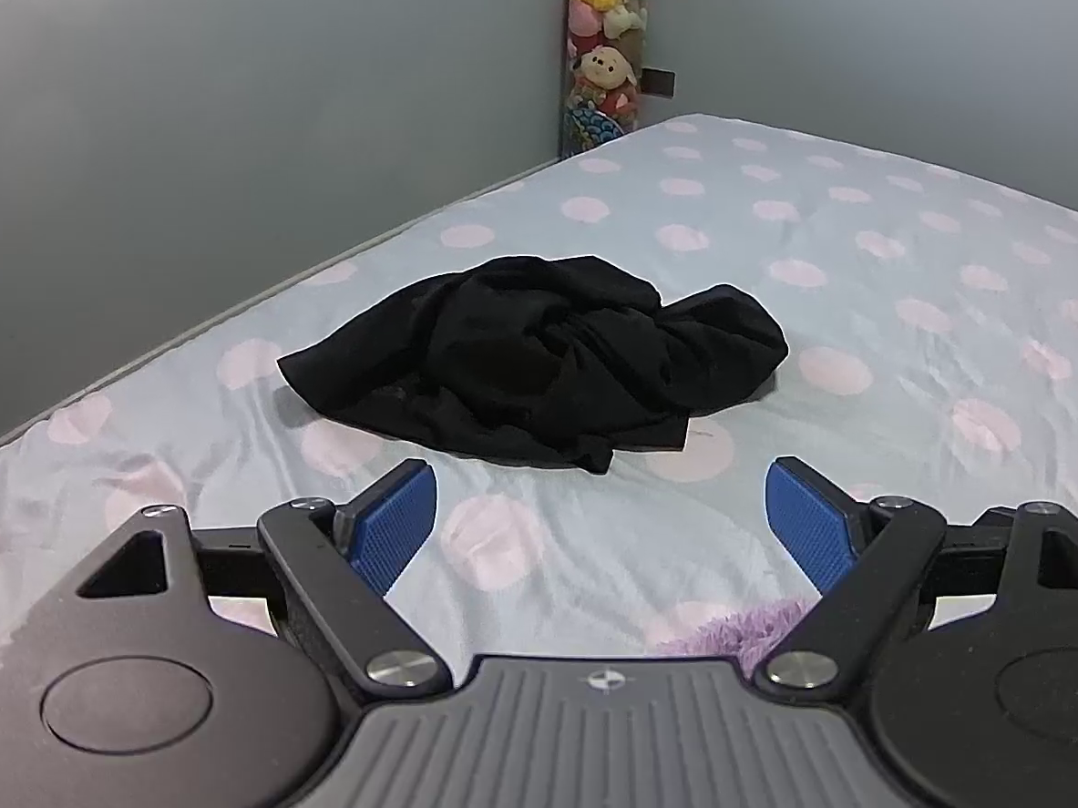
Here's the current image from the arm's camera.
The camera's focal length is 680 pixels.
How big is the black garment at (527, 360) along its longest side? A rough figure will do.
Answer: 14 in.
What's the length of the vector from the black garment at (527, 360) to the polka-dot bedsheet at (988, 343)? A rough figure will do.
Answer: 20 in.
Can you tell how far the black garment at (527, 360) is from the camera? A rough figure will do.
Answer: 19 in.
